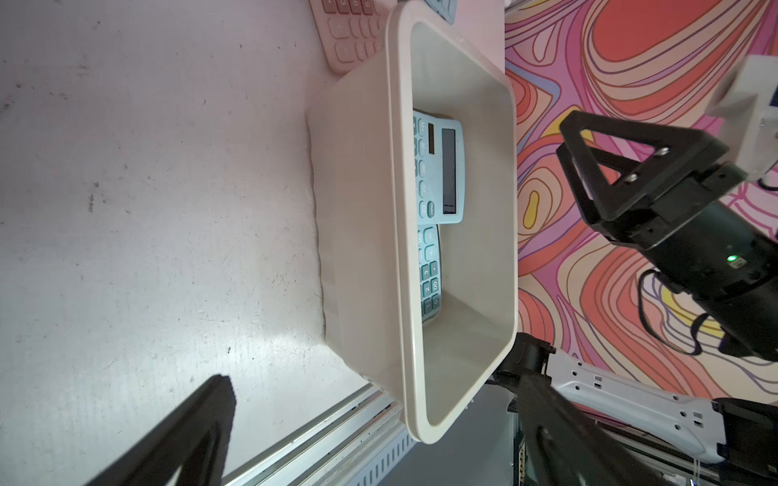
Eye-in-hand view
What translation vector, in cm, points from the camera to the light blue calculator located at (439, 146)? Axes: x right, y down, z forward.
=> [5.8, -10.4, 32.5]
